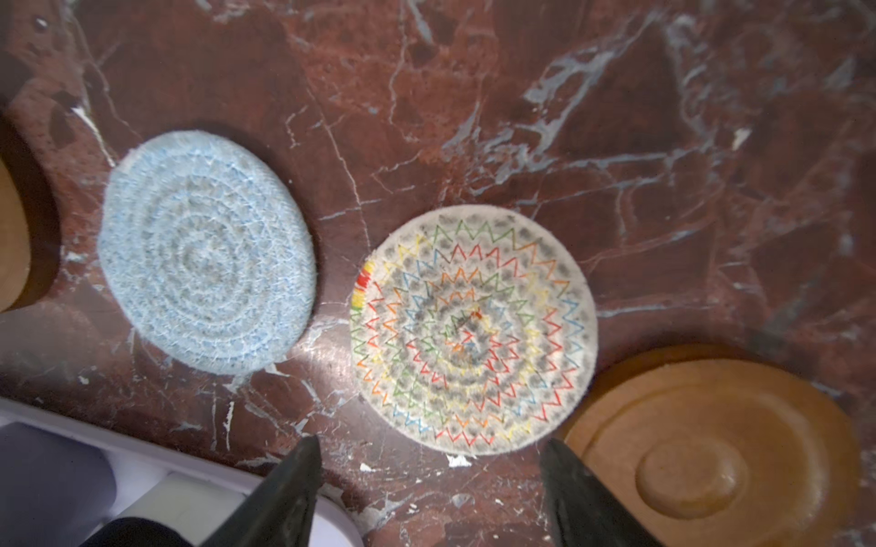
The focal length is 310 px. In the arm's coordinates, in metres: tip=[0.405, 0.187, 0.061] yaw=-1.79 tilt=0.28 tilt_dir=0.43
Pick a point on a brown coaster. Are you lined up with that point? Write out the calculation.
Brown coaster: pixel (719, 447)
Where the gripper would land: (439, 372)
Offset right in the image ≈ 0.113 m
Offset up in the image ≈ -0.020 m
Image right, in the arm's axes = (cos(yaw), sin(yaw)) = (cos(-1.79), sin(-1.79)) = (-0.217, -0.976)
Image up, in the arm's axes = (-sin(yaw), cos(yaw)) = (0.976, -0.217)
Move = offset right · image right + offset up · image up = 0.113 · (-0.217, -0.976) + (-0.020) · (0.976, -0.217) = (-0.044, -0.106) m
Goal = tip + move = (0.405, 0.187) + (-0.044, -0.106) = (0.361, 0.081) m
Distance to move = √((-0.044)² + (-0.106)²) = 0.115 m
Lined up (within 0.02 m)? 0.115 ≥ 0.02, so no
